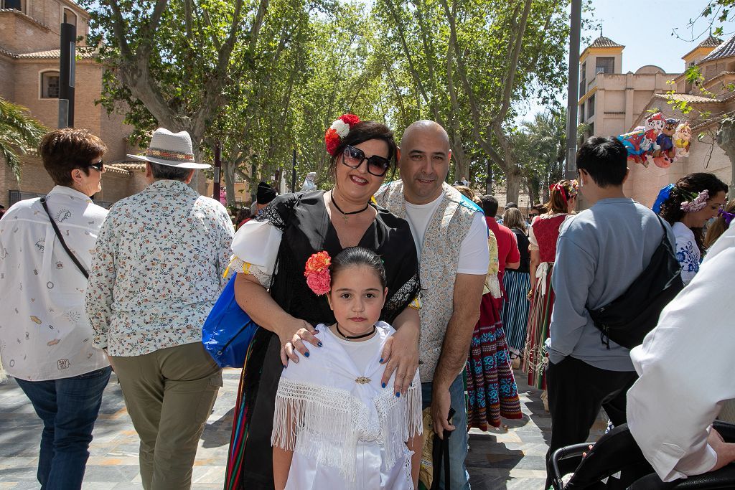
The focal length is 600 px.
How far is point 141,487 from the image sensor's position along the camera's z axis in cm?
403

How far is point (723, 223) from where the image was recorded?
4070 mm

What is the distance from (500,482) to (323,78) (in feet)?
103

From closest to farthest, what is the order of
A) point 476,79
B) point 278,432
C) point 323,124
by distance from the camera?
point 278,432 → point 476,79 → point 323,124

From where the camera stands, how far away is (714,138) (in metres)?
5.91

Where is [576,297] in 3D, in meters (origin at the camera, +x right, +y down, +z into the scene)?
(1.11, 0.28, 3.18)

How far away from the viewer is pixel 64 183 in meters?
3.39

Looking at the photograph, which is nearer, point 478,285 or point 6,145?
point 478,285

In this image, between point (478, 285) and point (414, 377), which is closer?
point (414, 377)

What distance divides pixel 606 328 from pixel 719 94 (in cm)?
2509

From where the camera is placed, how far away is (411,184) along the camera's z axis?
314 cm

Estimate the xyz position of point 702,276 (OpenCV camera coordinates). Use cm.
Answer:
(71, 7, 127)

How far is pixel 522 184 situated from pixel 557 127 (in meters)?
5.37

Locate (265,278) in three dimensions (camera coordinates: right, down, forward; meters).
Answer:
(-0.44, 0.15, 2.58)

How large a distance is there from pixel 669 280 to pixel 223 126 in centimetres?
1942

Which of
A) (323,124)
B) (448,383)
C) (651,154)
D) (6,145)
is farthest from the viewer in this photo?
(323,124)

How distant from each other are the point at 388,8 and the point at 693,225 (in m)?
16.7

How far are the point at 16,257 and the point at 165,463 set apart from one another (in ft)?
4.55

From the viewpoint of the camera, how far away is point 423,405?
310 cm

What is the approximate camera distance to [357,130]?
8.75ft

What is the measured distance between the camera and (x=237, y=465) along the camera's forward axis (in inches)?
99.5

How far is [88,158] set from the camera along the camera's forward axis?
3418 mm

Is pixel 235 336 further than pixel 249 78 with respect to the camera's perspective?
No
